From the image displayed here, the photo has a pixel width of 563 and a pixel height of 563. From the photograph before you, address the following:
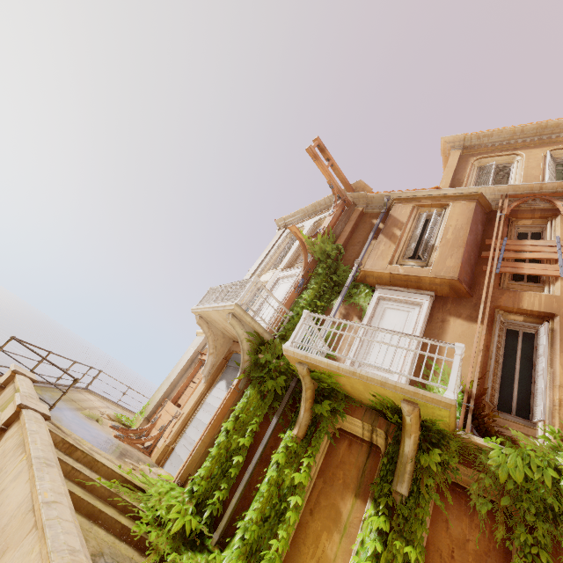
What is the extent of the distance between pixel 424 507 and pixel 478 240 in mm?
7559

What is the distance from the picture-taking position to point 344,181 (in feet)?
41.6

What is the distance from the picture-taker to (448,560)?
4.80 m

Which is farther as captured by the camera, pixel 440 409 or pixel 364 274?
pixel 364 274

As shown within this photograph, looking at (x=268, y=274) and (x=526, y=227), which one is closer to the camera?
(x=526, y=227)

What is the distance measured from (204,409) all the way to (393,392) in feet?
22.1

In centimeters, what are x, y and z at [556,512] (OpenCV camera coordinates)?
(431, 362, 442)

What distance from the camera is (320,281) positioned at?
10.1 m

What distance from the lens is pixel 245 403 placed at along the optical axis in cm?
780

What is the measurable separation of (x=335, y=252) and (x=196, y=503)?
341 inches

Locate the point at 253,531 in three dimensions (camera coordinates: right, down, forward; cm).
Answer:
(-56, 508, 572)

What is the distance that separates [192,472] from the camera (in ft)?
23.7

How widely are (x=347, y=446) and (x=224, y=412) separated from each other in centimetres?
346

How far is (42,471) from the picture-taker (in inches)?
119

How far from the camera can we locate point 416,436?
5.32m

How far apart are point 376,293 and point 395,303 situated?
646mm

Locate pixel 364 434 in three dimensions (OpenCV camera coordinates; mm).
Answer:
(1916, 3518, 6488)

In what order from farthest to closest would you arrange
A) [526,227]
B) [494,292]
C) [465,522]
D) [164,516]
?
[526,227], [494,292], [164,516], [465,522]

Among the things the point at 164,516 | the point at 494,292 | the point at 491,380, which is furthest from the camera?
the point at 494,292

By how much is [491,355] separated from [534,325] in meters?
1.46

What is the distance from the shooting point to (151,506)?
19.4 feet

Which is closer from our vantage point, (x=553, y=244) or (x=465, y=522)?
(x=465, y=522)

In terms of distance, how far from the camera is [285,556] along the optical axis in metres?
5.66
